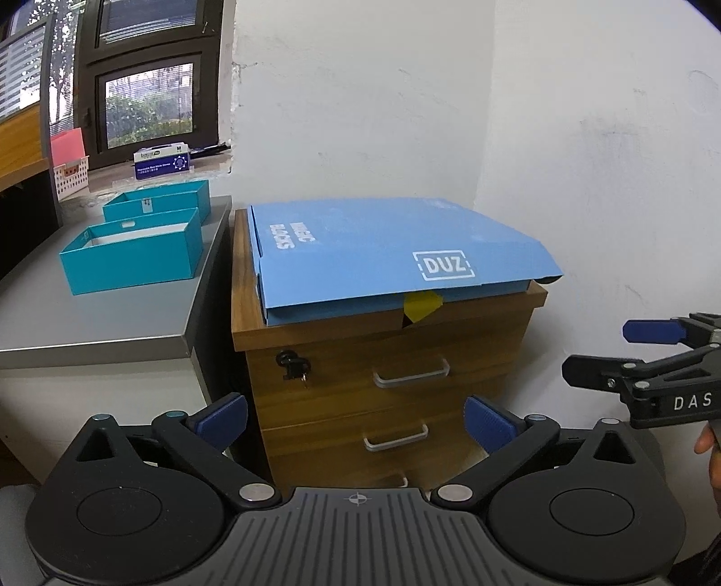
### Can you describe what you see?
I see my black gripper fingers with blue pads in front of a wooden drawer unit topped by a large blue lid-like piece, beside a grey surface with teal boxes near a window.

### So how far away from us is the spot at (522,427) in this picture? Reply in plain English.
Close to 0.091 m.

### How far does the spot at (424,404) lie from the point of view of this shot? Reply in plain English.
0.464 m or so.

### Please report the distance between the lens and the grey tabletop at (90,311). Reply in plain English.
Close to 0.261 m.

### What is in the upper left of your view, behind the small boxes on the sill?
It is a window with a dark frame.

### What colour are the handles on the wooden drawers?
Silver-grey

